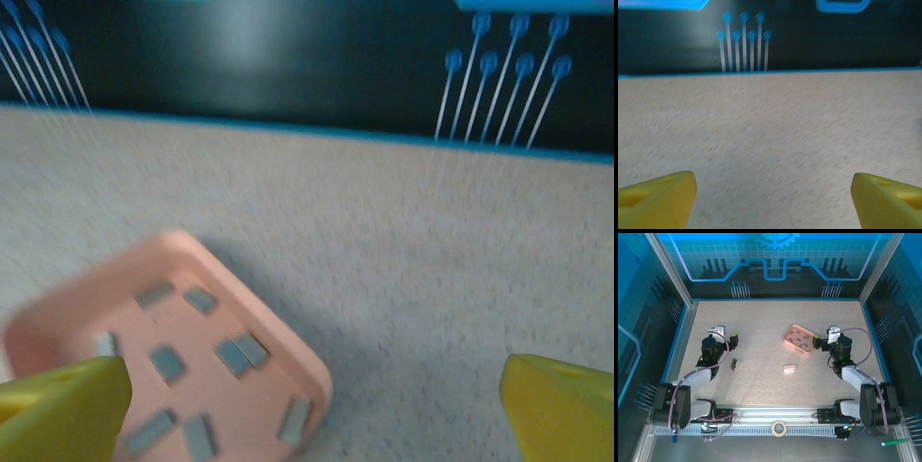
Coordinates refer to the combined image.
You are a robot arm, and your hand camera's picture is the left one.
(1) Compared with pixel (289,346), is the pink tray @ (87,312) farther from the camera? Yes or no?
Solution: Yes
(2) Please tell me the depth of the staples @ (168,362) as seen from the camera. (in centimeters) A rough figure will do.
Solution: 25 cm
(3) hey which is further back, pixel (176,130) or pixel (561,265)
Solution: Pixel (176,130)
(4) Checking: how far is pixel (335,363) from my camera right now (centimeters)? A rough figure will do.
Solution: 25 cm
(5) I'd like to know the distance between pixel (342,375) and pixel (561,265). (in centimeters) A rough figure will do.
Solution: 21 cm
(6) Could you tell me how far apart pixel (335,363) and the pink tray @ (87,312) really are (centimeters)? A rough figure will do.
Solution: 18 cm
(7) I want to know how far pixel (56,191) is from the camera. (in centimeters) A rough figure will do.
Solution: 40 cm
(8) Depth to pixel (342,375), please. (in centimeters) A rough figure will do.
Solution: 25 cm
